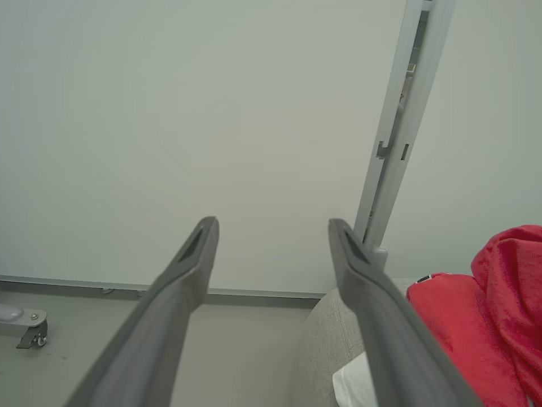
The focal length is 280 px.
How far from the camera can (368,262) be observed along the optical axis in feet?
0.286

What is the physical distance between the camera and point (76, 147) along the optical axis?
22.71 inches

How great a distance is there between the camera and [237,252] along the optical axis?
70.6cm

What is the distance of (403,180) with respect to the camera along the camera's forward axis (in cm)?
63.8

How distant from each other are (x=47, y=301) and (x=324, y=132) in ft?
2.893

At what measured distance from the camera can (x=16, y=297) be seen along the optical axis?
754mm

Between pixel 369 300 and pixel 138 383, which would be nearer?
pixel 138 383

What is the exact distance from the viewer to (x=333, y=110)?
568 mm

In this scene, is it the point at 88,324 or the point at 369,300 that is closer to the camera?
the point at 369,300

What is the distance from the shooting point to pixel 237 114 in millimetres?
564

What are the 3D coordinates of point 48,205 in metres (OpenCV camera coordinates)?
(-0.528, 0.005, 0.632)

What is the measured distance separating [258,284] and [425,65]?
24.80 inches

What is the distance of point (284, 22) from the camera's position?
1.607 ft

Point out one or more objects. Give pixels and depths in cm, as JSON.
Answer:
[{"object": "clothing", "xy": [523, 316], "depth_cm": 21.1}]

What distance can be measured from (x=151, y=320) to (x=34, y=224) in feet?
2.648

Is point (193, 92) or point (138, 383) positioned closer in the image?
point (138, 383)

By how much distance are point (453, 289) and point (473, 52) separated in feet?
1.663

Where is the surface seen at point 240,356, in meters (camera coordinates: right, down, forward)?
(-0.074, 0.371, 0.667)
